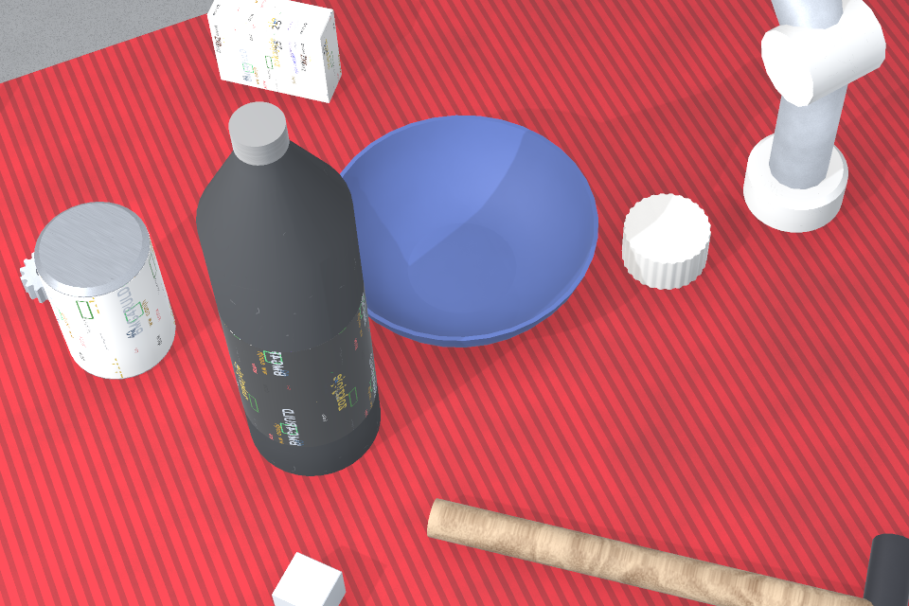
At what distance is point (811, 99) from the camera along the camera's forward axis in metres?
1.135

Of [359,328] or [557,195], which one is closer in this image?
[359,328]

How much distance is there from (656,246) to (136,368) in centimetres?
36.2

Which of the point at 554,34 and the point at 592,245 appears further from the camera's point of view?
the point at 554,34

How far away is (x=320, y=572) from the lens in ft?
3.603

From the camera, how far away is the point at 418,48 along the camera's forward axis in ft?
4.488

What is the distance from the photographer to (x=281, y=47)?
4.272ft

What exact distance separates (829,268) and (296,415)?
39.7 cm

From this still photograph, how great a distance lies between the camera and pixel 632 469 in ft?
3.825

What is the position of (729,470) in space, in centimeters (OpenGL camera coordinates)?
(17.9, -10.8, -116.3)

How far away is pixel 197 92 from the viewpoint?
1.351 m

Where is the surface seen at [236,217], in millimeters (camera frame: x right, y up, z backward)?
(-117, 46, -963)

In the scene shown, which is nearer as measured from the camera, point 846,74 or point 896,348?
point 846,74

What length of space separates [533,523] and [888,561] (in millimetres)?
219

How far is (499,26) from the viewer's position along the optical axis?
1.377 meters

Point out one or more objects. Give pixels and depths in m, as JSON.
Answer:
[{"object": "bowl", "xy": [469, 229], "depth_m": 1.269}, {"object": "can", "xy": [106, 289], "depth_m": 1.126}]

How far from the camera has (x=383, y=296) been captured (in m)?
1.229

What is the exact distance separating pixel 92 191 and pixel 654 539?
483mm
